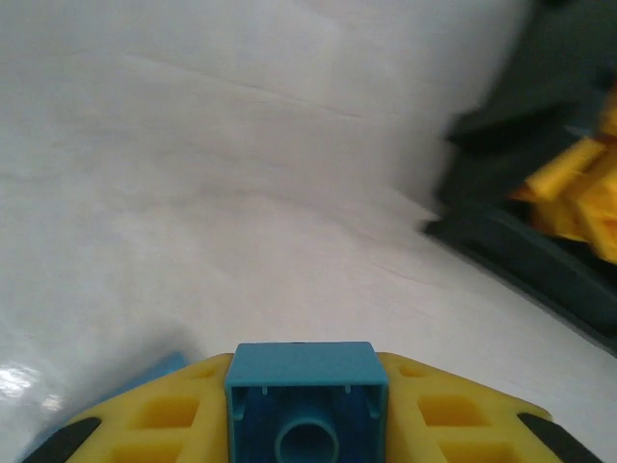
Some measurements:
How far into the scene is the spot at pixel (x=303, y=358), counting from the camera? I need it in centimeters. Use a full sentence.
The spot at pixel (x=303, y=358) has a depth from the camera of 7.7 cm.
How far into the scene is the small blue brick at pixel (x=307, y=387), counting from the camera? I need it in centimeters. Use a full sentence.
The small blue brick at pixel (x=307, y=387) has a depth from the camera of 7.2 cm.
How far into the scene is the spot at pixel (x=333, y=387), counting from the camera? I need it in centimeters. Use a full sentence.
The spot at pixel (x=333, y=387) has a depth from the camera of 7.4 cm.
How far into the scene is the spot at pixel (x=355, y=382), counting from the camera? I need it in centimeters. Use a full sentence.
The spot at pixel (x=355, y=382) has a depth from the camera of 6.9 cm.
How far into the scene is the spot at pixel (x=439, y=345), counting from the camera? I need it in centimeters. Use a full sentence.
The spot at pixel (x=439, y=345) has a depth from the camera of 19.1 cm.
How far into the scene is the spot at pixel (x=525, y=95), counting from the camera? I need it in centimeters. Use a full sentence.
The spot at pixel (x=525, y=95) has a depth from the camera of 14.2 cm.
